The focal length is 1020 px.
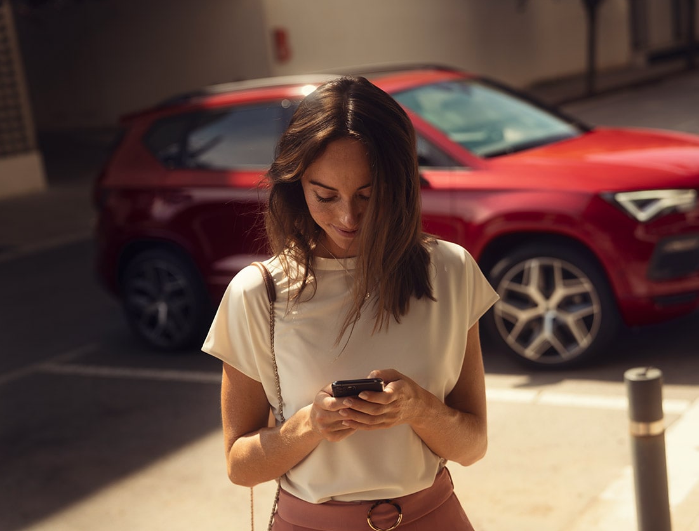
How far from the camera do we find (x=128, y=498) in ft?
16.2

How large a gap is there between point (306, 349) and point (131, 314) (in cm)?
556

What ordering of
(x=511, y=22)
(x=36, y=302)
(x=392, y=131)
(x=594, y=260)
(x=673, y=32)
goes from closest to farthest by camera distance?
(x=392, y=131) < (x=594, y=260) < (x=36, y=302) < (x=511, y=22) < (x=673, y=32)

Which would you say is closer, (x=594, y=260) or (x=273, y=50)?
(x=594, y=260)

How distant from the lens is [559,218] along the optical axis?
18.5 ft

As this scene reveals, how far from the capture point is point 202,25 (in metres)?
21.6

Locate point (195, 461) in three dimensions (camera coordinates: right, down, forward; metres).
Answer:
(-0.80, 1.01, 5.28)

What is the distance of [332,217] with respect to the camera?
202cm

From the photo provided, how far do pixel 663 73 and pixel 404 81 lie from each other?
22303 mm

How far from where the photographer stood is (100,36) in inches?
931

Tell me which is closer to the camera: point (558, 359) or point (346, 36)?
point (558, 359)

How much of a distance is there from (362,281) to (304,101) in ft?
1.24

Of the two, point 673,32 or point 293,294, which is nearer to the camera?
point 293,294

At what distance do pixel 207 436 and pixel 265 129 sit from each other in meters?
2.24

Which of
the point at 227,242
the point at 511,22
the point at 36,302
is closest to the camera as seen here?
the point at 227,242

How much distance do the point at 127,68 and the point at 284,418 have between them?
73.4 ft

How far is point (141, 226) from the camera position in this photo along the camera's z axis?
281 inches

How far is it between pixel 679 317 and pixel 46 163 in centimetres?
1662

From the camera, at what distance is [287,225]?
2105mm

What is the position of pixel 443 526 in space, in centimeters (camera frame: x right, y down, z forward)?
(19, 53, 208)

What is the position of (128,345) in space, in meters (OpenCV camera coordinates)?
(-1.66, 0.60, 7.67)

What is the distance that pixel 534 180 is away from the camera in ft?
19.0

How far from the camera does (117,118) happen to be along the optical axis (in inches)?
943
